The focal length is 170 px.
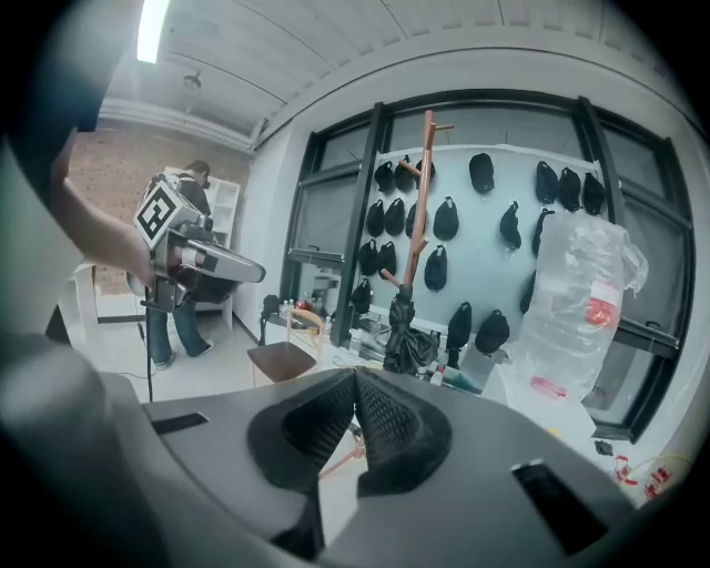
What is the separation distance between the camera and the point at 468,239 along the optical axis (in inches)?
34.28

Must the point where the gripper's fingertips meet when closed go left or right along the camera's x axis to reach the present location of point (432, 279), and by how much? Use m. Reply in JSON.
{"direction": "right", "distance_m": 0.455}

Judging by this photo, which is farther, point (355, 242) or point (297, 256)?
point (297, 256)

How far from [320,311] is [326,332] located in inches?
18.03

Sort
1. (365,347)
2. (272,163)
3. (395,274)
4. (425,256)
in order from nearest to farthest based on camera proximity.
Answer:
(425,256) < (395,274) < (365,347) < (272,163)

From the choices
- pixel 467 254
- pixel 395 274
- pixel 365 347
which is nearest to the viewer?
pixel 467 254

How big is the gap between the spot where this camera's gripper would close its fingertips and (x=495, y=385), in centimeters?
59.7

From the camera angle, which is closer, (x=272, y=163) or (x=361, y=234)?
(x=361, y=234)

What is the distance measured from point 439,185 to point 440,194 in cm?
6.6

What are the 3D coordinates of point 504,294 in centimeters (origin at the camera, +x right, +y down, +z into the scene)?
(82.2, 5.1, 75.9)

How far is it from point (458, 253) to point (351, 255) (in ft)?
2.397

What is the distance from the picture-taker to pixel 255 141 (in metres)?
1.723

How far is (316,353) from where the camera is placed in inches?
42.66

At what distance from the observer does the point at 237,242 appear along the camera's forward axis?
2.116 metres

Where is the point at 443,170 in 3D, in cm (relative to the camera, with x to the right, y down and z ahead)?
(58.2, -77.4, 92.8)

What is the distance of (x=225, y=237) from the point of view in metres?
1.930

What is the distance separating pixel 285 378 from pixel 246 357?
999 millimetres

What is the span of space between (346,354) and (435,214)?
1144 mm

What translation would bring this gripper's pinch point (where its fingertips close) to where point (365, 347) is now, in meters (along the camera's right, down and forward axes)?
(0.079, 0.444, 1.180)

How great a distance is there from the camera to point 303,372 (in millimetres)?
936

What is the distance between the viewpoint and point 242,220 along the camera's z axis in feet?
6.751

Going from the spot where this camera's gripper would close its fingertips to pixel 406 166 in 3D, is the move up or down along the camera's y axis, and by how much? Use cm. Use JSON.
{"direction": "up", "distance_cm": 45.9}

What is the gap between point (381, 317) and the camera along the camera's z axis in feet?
4.491

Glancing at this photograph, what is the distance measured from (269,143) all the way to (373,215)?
205.6cm

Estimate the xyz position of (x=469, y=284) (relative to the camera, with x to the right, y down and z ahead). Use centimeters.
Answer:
(66.1, -0.4, 87.4)

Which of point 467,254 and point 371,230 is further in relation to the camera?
point 371,230

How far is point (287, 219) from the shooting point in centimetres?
172.7
